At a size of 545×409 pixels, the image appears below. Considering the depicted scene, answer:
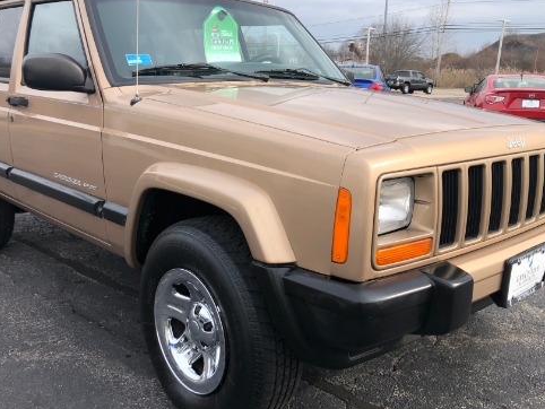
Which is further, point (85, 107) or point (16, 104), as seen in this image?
point (16, 104)

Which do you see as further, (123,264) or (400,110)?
(123,264)

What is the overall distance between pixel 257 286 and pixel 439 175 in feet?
2.52

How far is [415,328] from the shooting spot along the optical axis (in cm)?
200

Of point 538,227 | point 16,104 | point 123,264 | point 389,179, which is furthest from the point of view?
point 123,264

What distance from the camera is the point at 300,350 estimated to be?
207 centimetres

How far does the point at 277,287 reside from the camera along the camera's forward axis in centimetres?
199

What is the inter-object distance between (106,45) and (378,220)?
5.95 ft

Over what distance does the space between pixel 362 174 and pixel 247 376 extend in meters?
0.89

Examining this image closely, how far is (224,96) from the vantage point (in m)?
2.70

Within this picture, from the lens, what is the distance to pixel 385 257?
1.96 metres

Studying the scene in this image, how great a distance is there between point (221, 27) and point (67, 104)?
1.00 meters

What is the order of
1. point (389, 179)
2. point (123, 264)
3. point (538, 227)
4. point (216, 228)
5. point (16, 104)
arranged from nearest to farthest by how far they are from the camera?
1. point (389, 179)
2. point (216, 228)
3. point (538, 227)
4. point (16, 104)
5. point (123, 264)

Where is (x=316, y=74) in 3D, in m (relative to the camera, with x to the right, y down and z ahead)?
(0.28, -0.84, 3.68)

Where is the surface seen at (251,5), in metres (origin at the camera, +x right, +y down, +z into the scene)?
(-0.14, -1.33, 3.83)

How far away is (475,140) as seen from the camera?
222 centimetres

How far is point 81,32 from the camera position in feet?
9.81

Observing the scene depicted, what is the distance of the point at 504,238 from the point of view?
243cm

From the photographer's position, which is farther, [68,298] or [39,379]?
[68,298]

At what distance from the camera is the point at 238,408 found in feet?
7.29

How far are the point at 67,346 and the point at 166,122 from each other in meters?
1.46

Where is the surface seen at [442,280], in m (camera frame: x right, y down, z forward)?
(0.59, 0.26, 1.98)

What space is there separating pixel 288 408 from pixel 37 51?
259cm
